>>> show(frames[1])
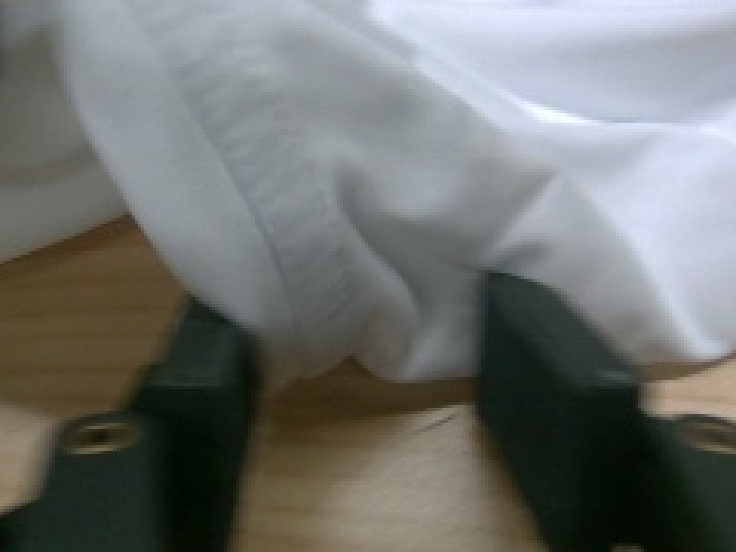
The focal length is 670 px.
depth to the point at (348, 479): 11.3 centimeters
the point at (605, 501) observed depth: 7.2 centimeters
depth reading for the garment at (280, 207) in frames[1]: 8.3 centimeters
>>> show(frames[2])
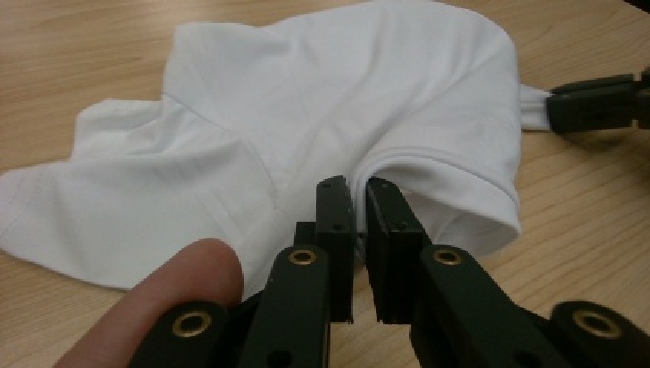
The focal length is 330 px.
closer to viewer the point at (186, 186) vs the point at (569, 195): The point at (186, 186)
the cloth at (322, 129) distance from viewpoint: 17.6 centimeters
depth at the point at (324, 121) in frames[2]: 18.0 centimeters
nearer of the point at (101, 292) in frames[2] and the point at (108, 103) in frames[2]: The point at (101, 292) in frames[2]
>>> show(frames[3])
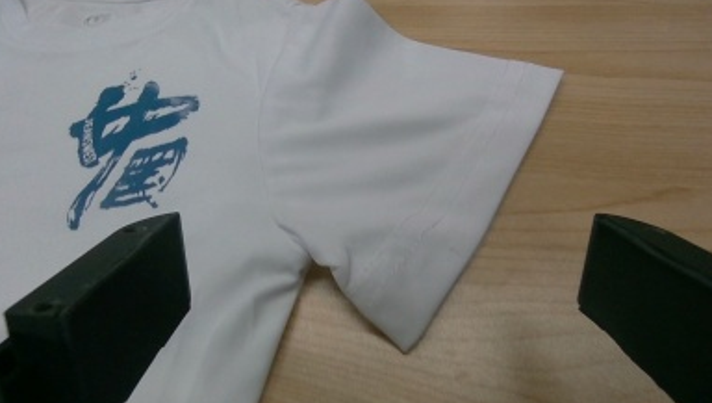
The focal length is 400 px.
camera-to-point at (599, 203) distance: 14.1 centimeters
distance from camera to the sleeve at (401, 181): 15.4 centimeters
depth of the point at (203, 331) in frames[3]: 13.2 centimeters
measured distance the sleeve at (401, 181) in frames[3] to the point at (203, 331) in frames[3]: 8.8 centimeters
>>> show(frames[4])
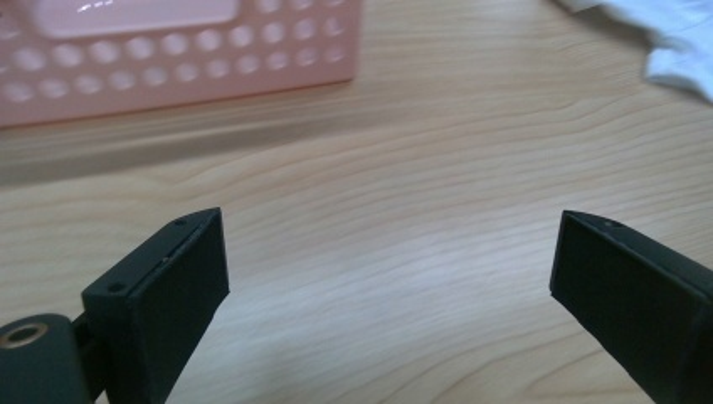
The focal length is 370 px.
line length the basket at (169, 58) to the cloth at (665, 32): 30.3 centimeters
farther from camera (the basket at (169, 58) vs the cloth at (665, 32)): The cloth
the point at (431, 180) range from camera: 18.0 centimeters
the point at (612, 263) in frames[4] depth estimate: 7.7 centimeters
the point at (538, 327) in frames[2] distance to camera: 5.9 centimeters
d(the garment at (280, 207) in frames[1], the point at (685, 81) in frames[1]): 8.3 centimeters
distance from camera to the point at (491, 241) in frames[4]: 16.3 centimeters
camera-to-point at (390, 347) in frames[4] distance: 13.7 centimeters
